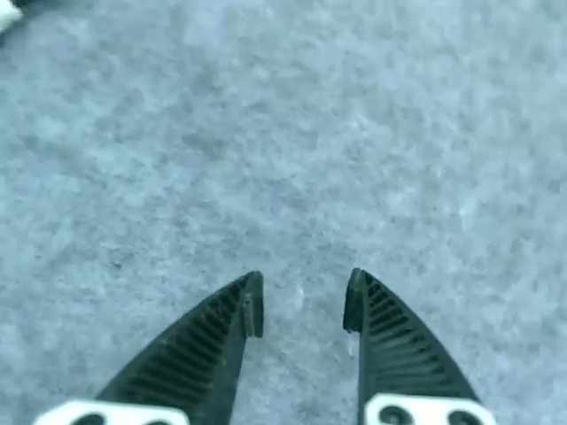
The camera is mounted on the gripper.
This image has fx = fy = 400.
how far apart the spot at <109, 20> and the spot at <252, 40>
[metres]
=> 0.040m
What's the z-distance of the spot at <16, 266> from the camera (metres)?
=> 0.118m
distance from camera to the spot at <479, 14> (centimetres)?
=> 11.9cm
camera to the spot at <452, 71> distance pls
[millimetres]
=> 120mm
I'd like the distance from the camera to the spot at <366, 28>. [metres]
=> 0.117m
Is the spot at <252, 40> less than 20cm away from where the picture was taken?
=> yes
